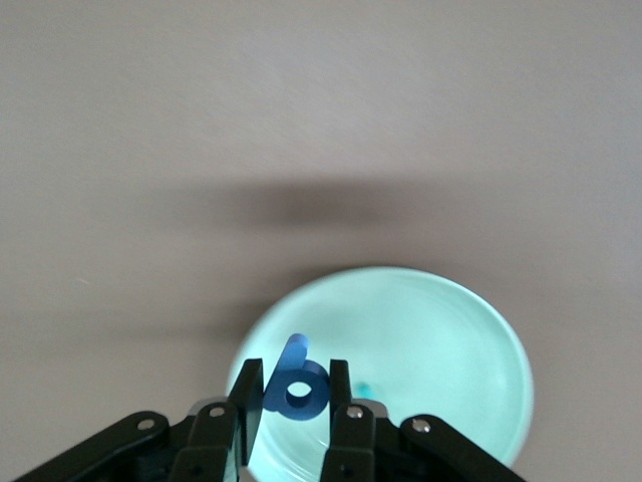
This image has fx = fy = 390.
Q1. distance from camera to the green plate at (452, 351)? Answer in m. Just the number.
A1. 0.264

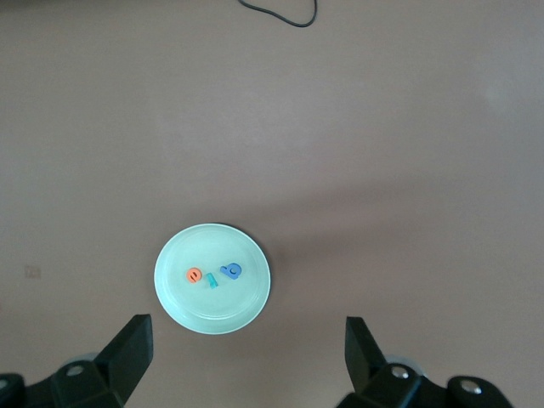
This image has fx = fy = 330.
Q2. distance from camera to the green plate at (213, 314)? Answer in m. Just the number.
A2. 0.589

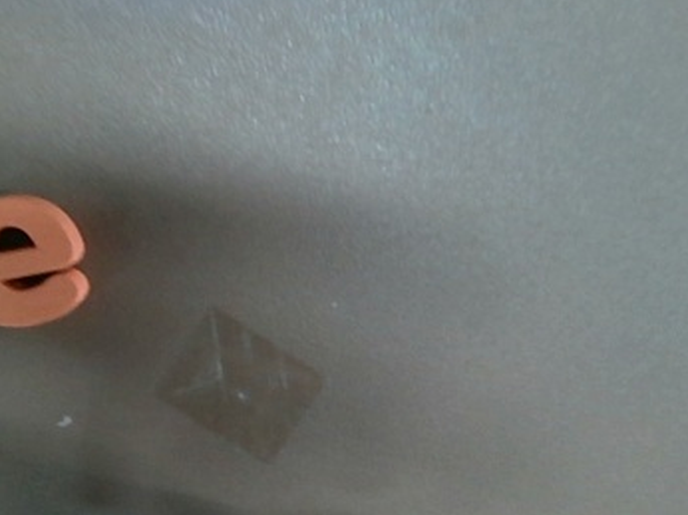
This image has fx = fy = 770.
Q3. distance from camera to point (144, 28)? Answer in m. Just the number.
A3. 0.147

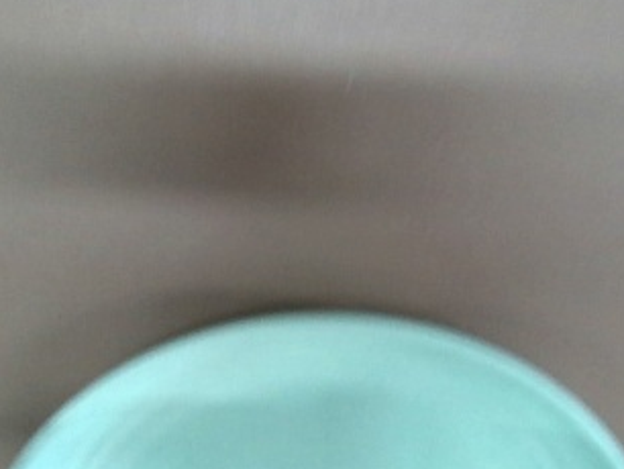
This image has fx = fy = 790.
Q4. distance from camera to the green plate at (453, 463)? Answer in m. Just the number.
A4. 0.227

